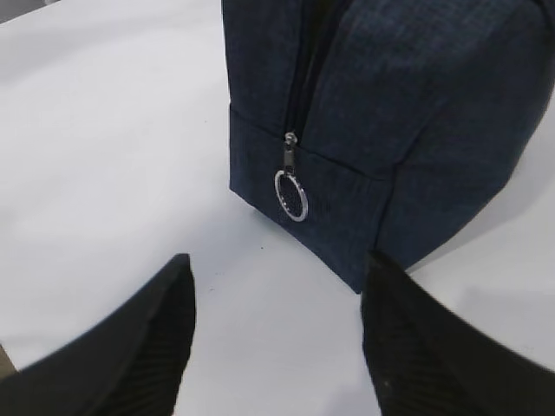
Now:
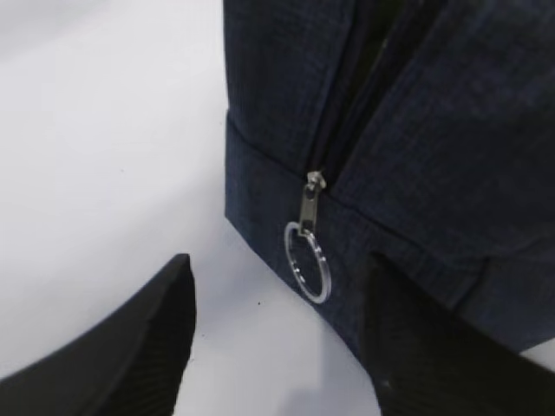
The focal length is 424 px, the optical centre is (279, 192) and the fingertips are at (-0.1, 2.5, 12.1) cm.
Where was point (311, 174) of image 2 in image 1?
[287, 134]
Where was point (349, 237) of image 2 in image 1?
[315, 173]
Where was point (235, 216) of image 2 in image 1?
[238, 181]
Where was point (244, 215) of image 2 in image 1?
[246, 176]
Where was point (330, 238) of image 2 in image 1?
[304, 176]
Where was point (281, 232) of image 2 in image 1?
[272, 180]
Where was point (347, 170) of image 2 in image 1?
[307, 126]
